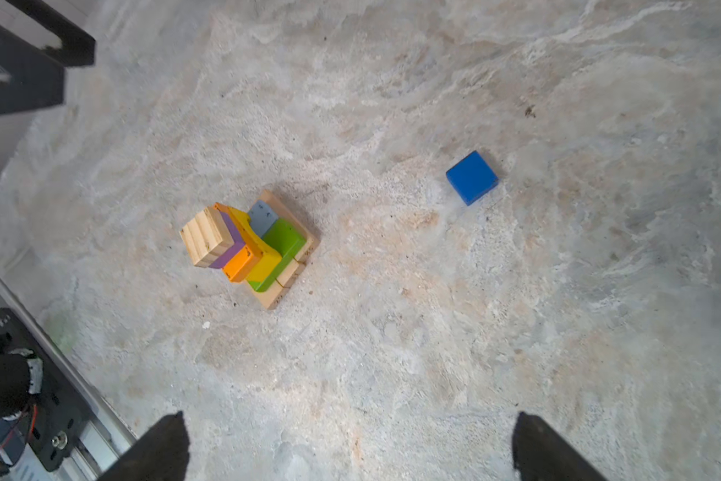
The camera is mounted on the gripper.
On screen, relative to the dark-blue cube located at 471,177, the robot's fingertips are lower.
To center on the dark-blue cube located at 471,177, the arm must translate right.
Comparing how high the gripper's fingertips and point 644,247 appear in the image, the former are lower.
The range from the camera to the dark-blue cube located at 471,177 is 29.8 cm.
